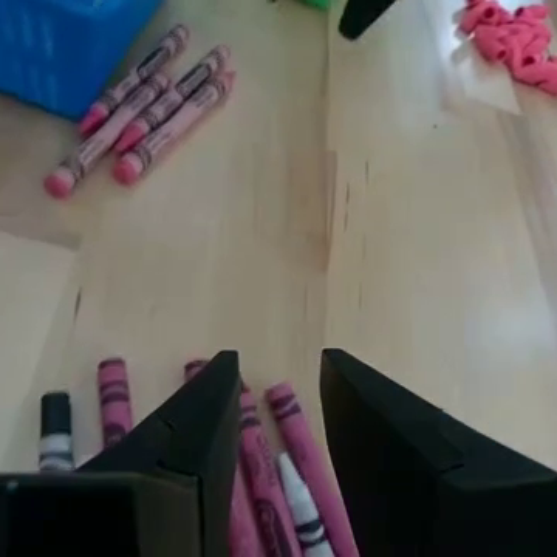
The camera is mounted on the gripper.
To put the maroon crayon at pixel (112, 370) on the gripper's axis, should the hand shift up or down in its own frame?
down
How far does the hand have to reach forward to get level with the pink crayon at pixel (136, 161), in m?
around 0.100 m
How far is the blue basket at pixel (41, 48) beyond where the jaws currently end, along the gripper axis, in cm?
around 9.4 cm
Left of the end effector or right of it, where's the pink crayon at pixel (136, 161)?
left
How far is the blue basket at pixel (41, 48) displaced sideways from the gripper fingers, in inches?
left: 3.1 in
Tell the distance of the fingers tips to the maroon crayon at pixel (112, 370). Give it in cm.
around 6.1 cm
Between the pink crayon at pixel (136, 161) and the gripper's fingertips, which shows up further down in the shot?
the gripper's fingertips
